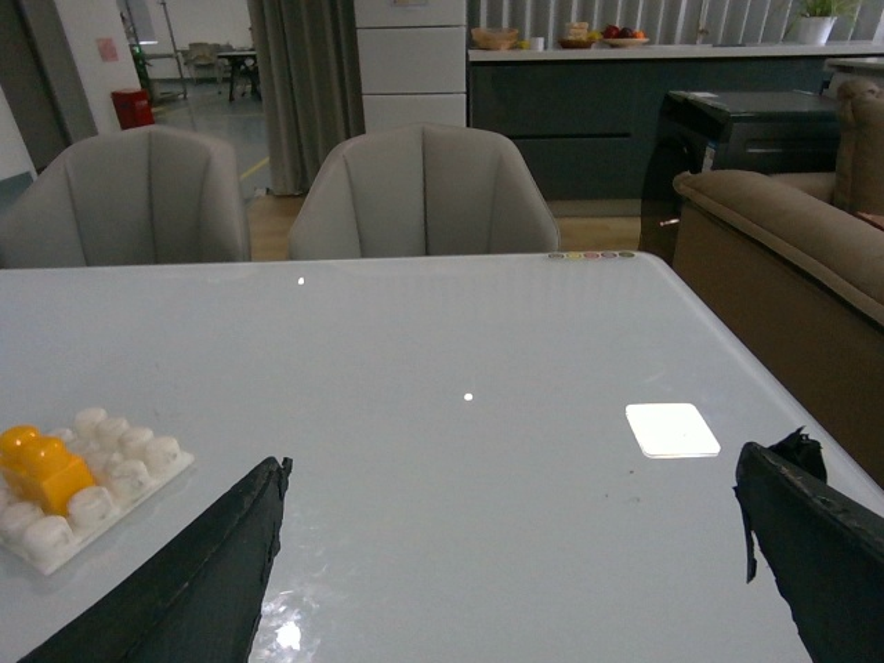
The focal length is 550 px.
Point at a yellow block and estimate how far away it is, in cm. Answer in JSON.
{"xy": [43, 470], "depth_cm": 40.0}
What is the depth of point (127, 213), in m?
1.018
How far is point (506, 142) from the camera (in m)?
1.006
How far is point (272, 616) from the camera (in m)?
0.356
